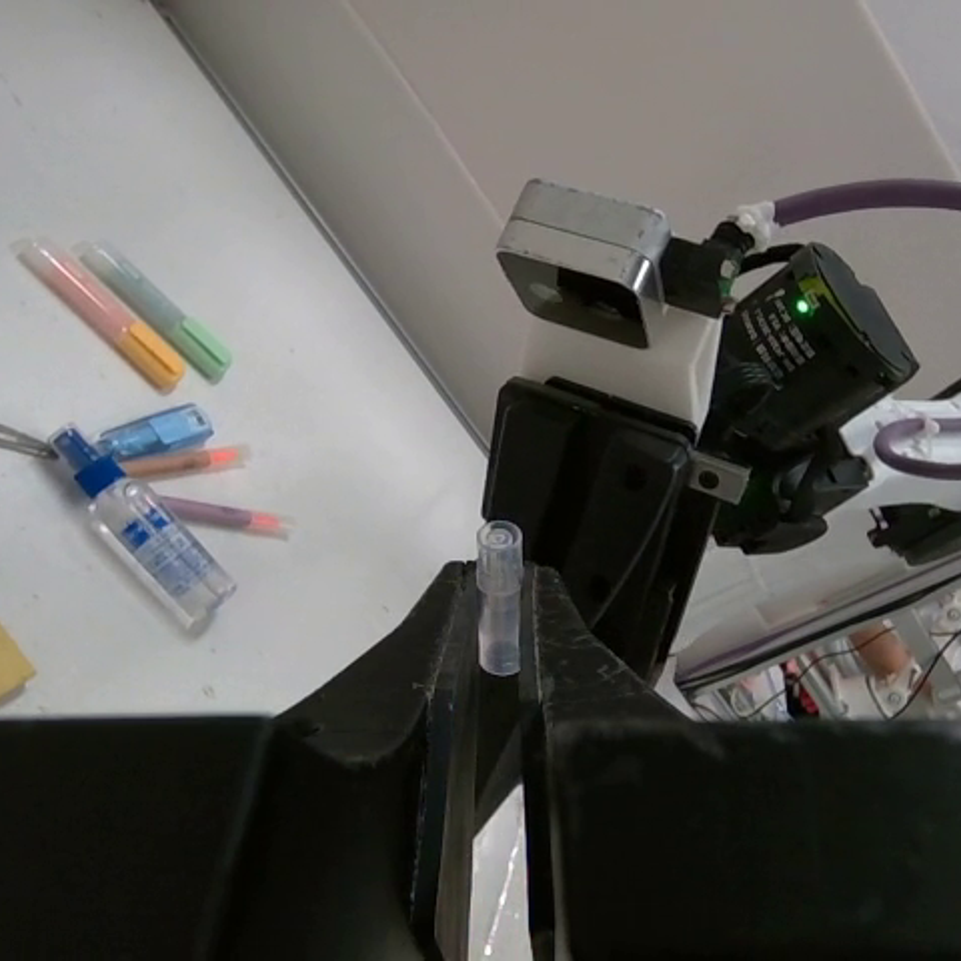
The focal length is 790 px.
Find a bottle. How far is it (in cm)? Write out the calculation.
Pixel: (155, 545)
Edge pixels: (55, 435), (213, 610)
Size in pixels = sqrt((213 - 55)^2 + (610 - 435)^2) = 236 px
Real size ≈ 13.0 cm
Depth = focal length * real size / size in pixels = 790 * 13.0 / 236 = 43.5 cm
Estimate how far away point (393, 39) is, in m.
0.78
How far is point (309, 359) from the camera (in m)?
0.69
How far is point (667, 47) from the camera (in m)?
0.73
